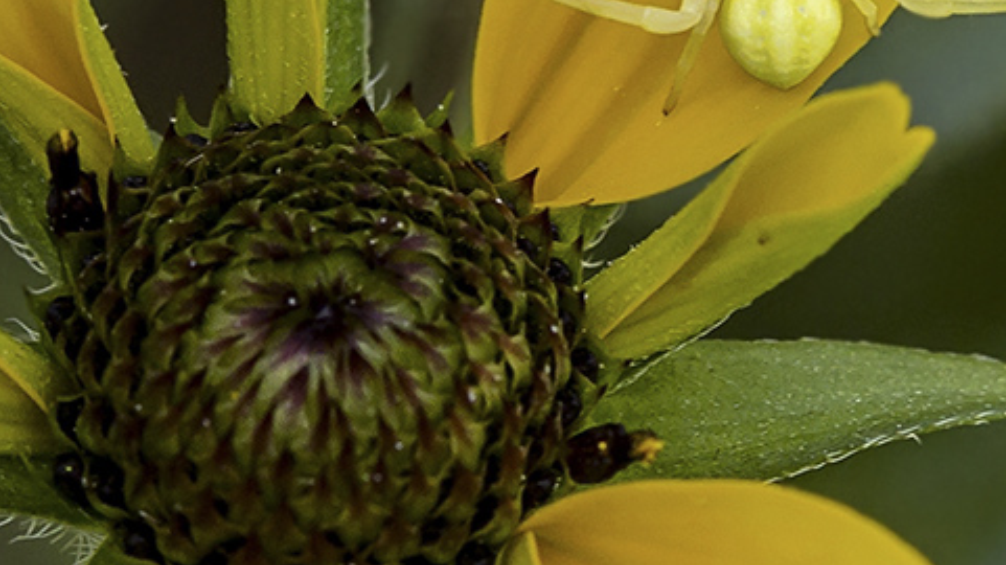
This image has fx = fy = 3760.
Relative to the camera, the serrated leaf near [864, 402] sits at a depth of 9 centimetres.
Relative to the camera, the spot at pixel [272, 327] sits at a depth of 10 centimetres.
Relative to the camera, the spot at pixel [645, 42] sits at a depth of 10 centimetres.
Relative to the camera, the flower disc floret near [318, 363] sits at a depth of 10 centimetres.
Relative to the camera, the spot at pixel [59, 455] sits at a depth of 10 centimetres.
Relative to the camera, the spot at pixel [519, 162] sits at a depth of 10 centimetres.
